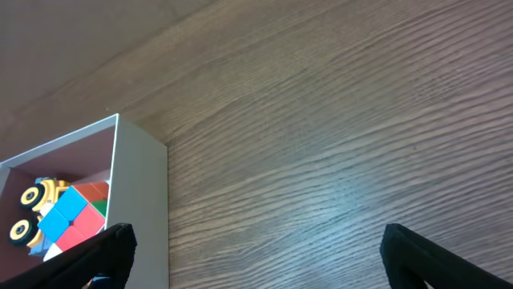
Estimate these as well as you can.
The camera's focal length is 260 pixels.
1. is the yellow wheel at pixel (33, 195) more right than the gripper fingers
No
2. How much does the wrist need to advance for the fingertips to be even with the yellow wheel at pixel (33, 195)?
7.8 in
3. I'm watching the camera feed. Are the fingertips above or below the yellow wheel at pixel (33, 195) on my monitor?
Below
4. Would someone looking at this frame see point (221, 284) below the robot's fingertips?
Yes
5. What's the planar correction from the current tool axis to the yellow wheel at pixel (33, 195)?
Left 11.2 in and down 5.0 in
